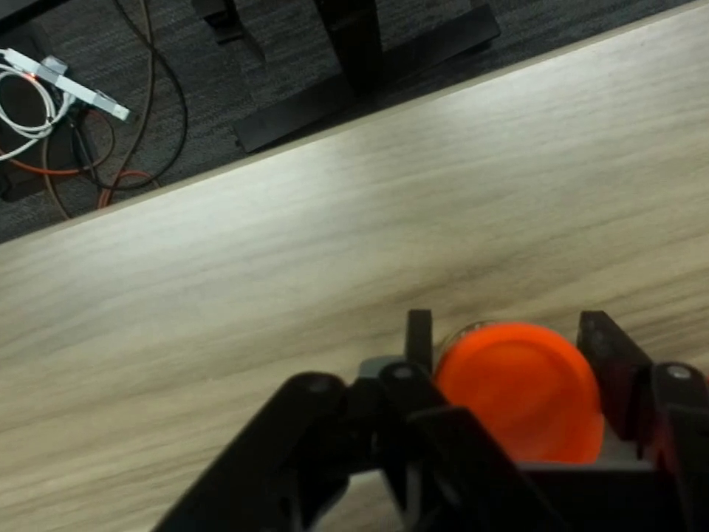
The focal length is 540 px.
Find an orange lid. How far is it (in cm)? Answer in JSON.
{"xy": [513, 372], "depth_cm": 15.2}
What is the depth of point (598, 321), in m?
0.155
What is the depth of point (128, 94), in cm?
123.6
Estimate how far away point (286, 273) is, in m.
0.202
